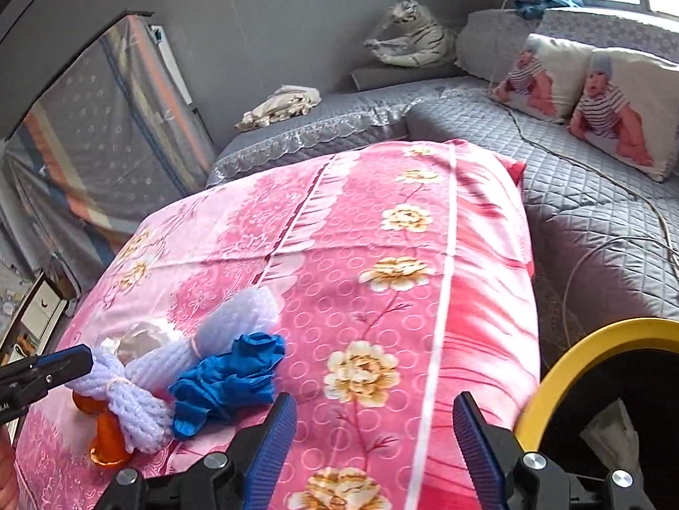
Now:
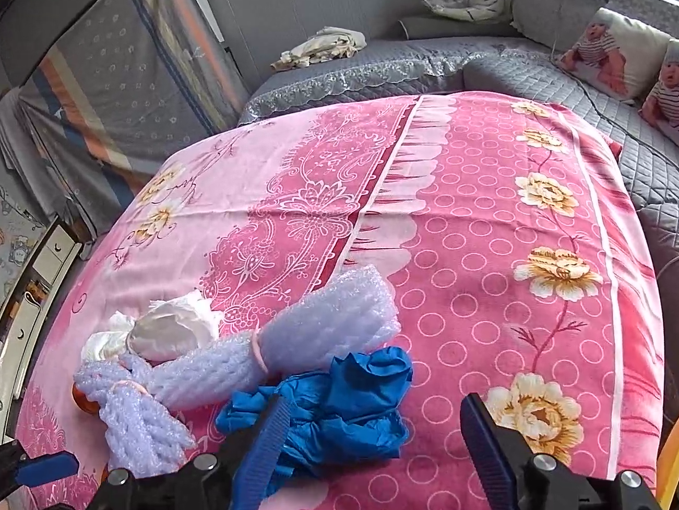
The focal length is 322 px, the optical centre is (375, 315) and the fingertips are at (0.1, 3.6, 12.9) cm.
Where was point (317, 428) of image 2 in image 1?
[223, 383]
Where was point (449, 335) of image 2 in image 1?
[311, 324]
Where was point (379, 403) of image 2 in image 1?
[258, 364]
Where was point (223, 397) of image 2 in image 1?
[176, 376]
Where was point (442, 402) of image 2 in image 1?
[302, 364]
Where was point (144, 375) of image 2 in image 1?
[124, 368]
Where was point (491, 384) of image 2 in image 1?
[332, 350]
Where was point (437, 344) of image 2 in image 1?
[304, 330]
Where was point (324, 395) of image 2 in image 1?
[227, 362]
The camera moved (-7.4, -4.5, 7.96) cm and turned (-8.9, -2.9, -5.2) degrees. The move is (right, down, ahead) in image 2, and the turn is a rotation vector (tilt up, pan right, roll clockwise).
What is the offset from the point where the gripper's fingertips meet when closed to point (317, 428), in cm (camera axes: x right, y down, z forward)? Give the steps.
In image 1: (223, 383)
Lens distortion: large, but it mostly cancels out here
Without the rotation = (223, 383) rotated by (8.9, 2.9, 5.2) degrees = (242, 318)
Disparity in y = 318 − 428 = -110 px
Pixels from centre = 318 − 315 = 3 px
Depth = (focal length × move down − pixels from centre × move ahead) ÷ disparity = (322 × (-4.5) − 3 × 7.96) ÷ (-110) = (-1449 − 23.88) ÷ (-110) = -1472.88 ÷ (-110) = 13.4 cm
Right of the camera ≈ -2.6 cm
Down from the camera ≈ 5.0 cm
From the fingertips = (right, down, depth) − fingertips = (-2.6, 5.0, 13.4) − (0.1, 3.6, 12.9) = (-2.7, 1.4, 0.5) cm
Is that point where the fingertips would close? maybe
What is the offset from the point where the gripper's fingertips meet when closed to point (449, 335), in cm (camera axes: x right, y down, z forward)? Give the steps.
In image 1: (311, 324)
Lens distortion: small
Without the rotation = (311, 324) rotated by (8.9, 2.9, 5.2) degrees = (329, 269)
Disparity in x = 329 − 449 = -120 px
Pixels from centre = 329 − 375 = -46 px
Depth = (focal length × move right − pixels from centre × move ahead) ÷ disparity = (322 × (-7.4) − (-46) × 7.96) ÷ (-120) = (-2382.8 − (-366.16)) ÷ (-120) = -2016.64 ÷ (-120) = 16.8 cm
Right of the camera = (x − centre x) × depth ÷ focal length = (449 − 375) × 16.8 ÷ 322 = 3.9 cm
Down from the camera = (y − centre y) × depth ÷ focal length = (335 − 315) × 16.8 ÷ 322 = 1.0 cm
From the fingertips = (right, down, depth) − fingertips = (3.9, 1.0, 16.8) − (0.1, 3.6, 12.9) = (3.8, -2.6, 3.9) cm
Is that point where the fingertips would close? no
